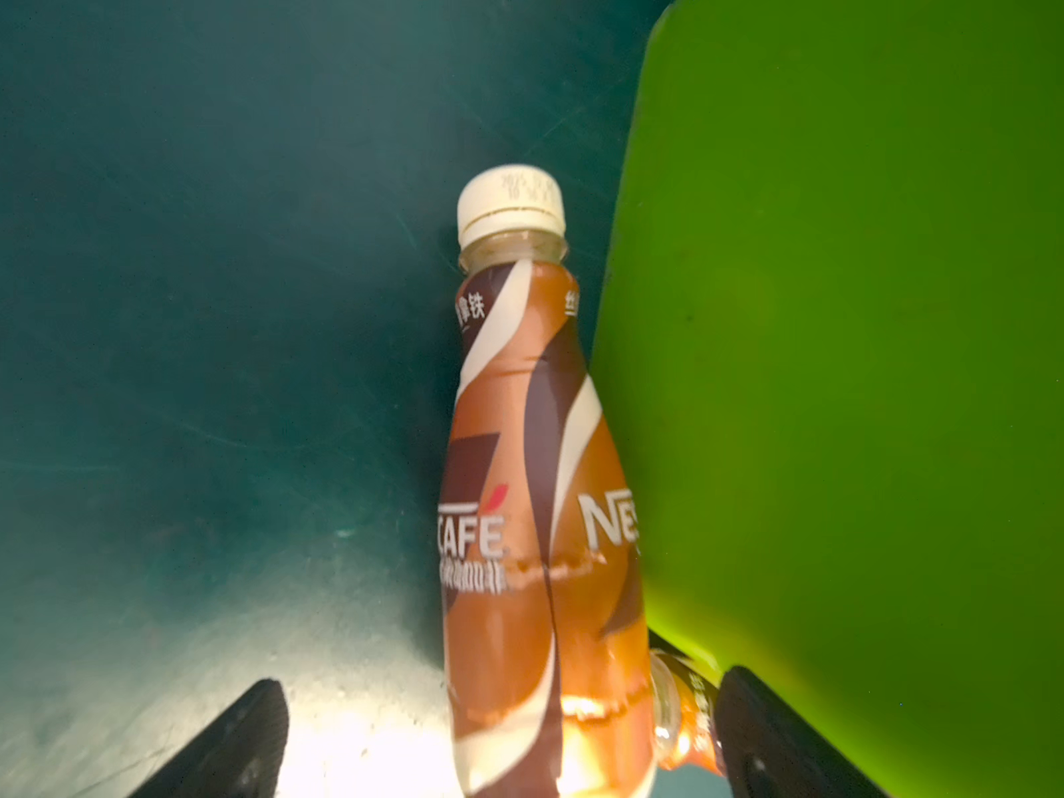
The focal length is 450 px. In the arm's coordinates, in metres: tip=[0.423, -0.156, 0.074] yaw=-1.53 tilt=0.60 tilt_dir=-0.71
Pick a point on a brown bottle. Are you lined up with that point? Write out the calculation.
Brown bottle: pixel (535, 519)
Going straight down, the gripper lands at: (462, 663)
Error right in the image ≈ 0.015 m
Error up in the image ≈ 0.033 m
Image right, in the arm's axes = (cos(yaw), sin(yaw)) = (cos(-1.53), sin(-1.53)) = (0.041, -0.999)
Image up, in the arm's axes = (-sin(yaw), cos(yaw)) = (0.999, 0.041)
Move = error right × image right + error up × image up = 0.015 × (0.041, -0.999) + 0.033 × (0.999, 0.041) = (0.034, -0.014) m
New position = tip + move = (0.423, -0.156) + (0.034, -0.014) = (0.457, -0.170) m
Length of the move = √(0.034² + (-0.014)²) = 0.037 m
Lined up (within 0.02 m)? 0.037 ≥ 0.02, so no
